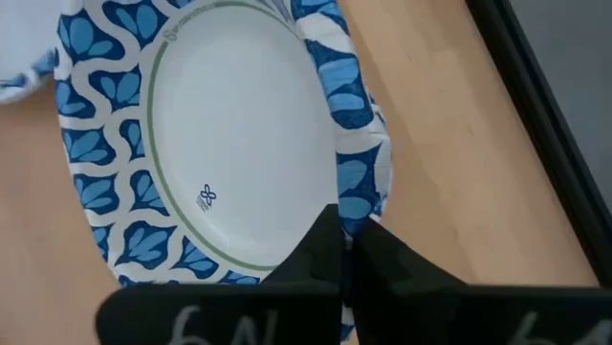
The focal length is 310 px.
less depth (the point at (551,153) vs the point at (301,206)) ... point at (301,206)
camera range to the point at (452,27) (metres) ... 0.292
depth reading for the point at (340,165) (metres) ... 0.085
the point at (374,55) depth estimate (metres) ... 0.285
